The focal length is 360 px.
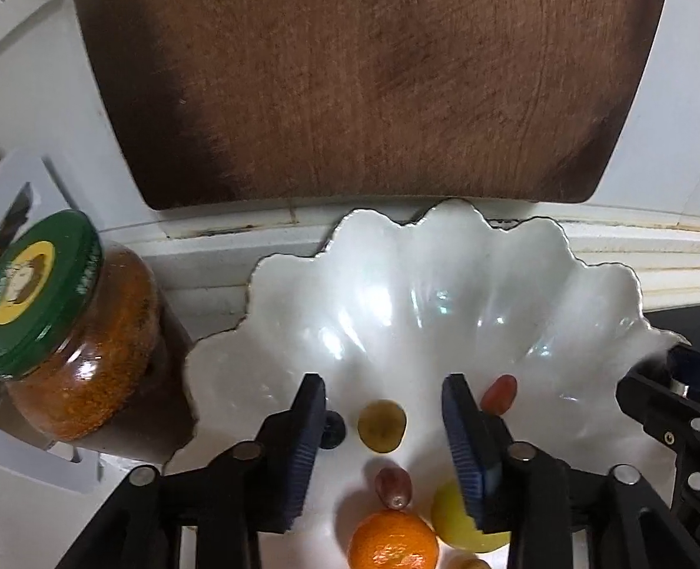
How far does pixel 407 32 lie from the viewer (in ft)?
0.386

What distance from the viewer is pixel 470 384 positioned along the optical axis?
21.1cm

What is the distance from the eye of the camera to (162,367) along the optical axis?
14.6 centimetres

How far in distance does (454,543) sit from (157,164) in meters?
0.241

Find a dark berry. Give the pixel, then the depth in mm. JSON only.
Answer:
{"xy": [334, 430], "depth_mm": 191}

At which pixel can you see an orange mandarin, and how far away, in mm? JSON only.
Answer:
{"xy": [394, 550], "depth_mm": 128}

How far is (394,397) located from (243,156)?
160mm

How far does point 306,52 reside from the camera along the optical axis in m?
0.126

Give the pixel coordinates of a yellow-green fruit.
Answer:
(461, 522)

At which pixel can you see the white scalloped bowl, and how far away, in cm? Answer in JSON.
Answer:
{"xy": [446, 268], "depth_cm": 22.8}

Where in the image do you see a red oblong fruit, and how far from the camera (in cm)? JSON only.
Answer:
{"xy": [498, 394], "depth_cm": 19.1}

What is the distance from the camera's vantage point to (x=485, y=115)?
0.145 meters

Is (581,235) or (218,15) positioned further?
(581,235)

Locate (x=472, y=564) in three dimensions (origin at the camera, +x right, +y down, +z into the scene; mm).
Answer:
(58, 141, 133)

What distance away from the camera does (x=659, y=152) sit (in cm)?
17.6

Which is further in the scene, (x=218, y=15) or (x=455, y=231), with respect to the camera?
(x=455, y=231)

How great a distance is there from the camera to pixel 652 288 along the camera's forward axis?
247mm

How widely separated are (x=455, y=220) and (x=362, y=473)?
0.532 feet

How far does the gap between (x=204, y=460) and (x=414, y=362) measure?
0.138 metres

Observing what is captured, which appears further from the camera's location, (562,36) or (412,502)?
(412,502)

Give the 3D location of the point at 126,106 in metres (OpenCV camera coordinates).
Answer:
(-0.112, -0.086, 0.137)

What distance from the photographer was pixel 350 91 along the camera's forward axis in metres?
0.140

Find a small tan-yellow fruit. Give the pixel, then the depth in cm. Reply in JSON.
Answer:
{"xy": [382, 424], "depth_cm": 18.1}
